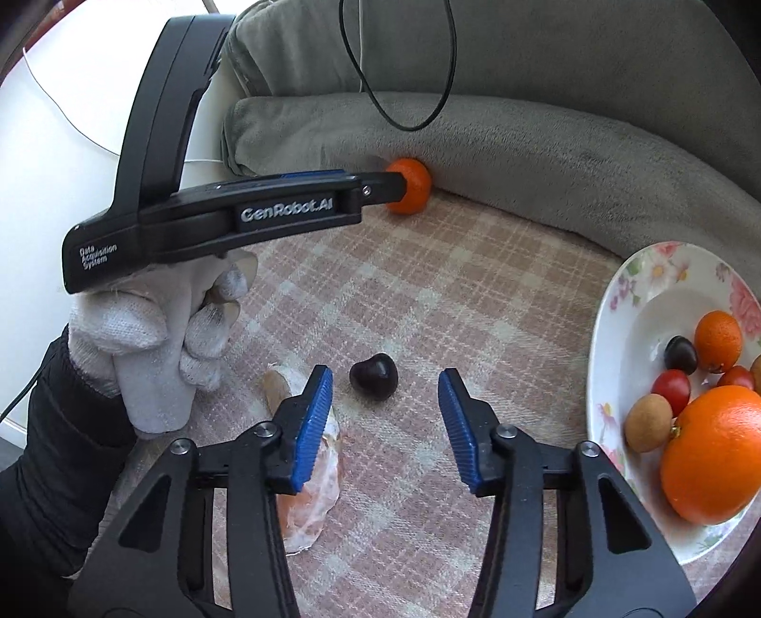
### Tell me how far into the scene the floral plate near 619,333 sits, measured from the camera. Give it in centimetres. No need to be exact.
The floral plate near 619,333 sits about 11 cm away.

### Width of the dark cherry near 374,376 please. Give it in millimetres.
roughly 24 mm

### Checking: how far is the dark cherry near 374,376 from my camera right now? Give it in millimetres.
Close to 140 mm.

